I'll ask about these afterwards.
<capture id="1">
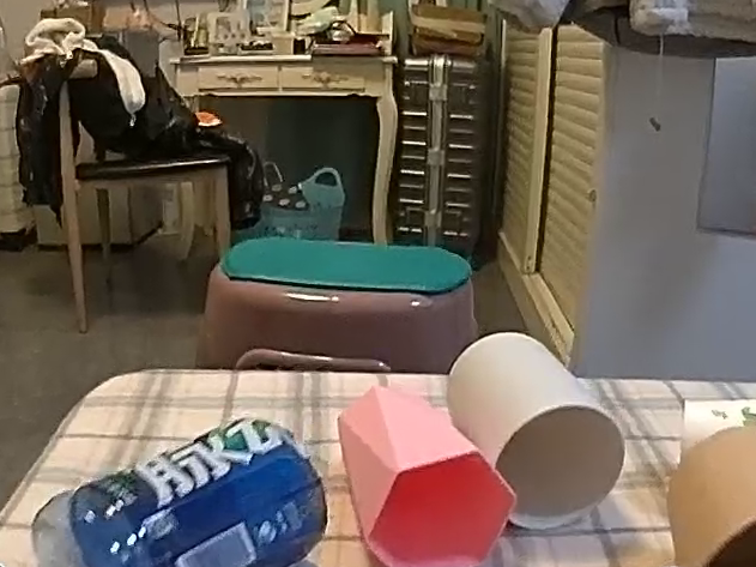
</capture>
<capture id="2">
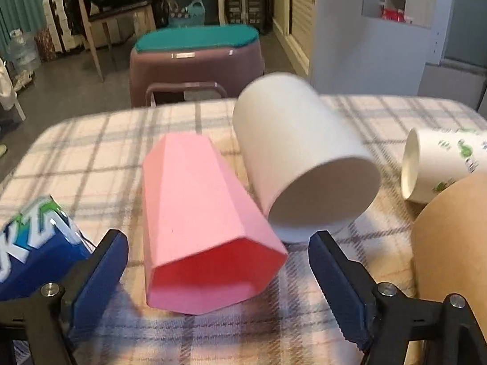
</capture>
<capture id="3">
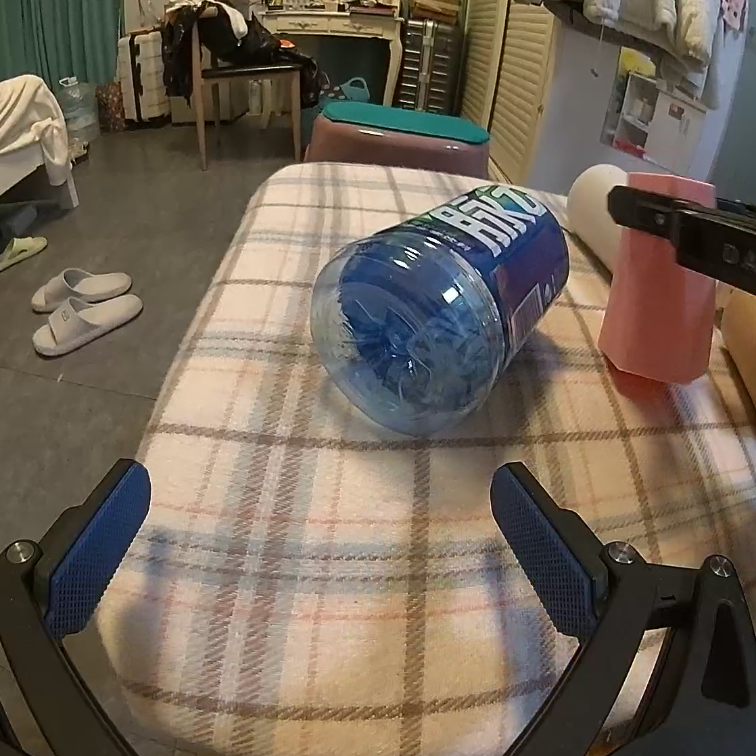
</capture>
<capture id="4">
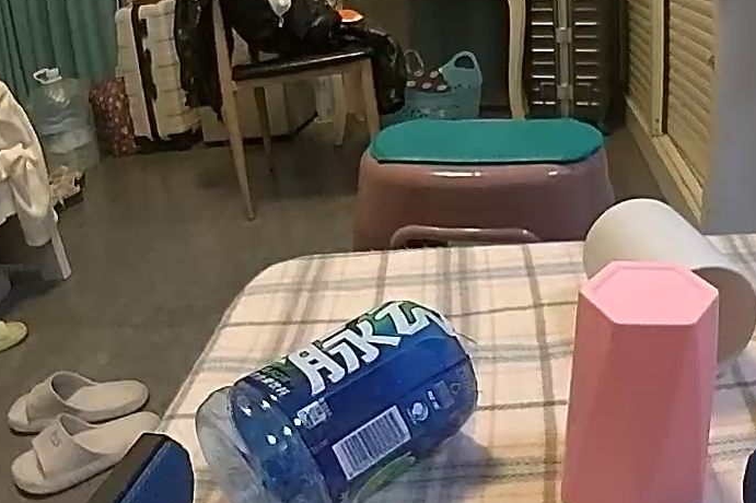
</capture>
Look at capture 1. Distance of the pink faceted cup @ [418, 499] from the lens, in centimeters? 30.2
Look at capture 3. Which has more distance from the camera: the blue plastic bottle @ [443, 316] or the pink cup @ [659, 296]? pink cup
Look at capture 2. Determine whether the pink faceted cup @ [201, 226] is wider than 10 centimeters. No.
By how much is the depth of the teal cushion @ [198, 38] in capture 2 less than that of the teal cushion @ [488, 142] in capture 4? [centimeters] 26.0
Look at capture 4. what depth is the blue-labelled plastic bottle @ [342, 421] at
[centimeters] 24.7
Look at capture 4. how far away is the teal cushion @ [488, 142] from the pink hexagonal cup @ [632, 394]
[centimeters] 66.9
